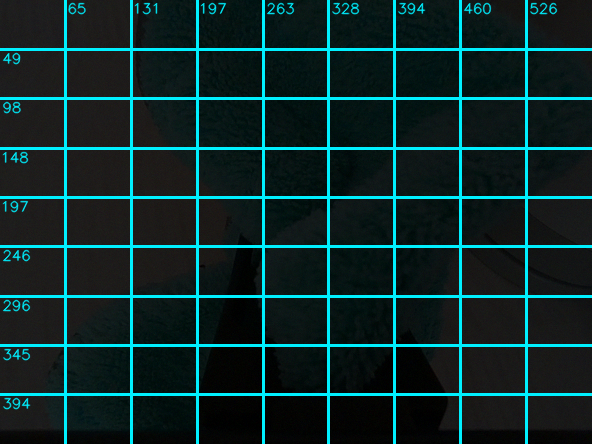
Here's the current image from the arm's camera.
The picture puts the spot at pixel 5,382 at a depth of 17 centimetres.
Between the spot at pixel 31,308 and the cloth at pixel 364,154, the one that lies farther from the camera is the spot at pixel 31,308.
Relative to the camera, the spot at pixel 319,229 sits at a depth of 7 centimetres.
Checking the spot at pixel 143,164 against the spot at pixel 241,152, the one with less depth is the spot at pixel 241,152.
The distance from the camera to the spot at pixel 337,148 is 10 centimetres.
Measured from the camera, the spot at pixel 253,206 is 10 centimetres away.
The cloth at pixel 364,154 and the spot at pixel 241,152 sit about 3 centimetres from each other.
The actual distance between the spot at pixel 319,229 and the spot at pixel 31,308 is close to 19 centimetres.
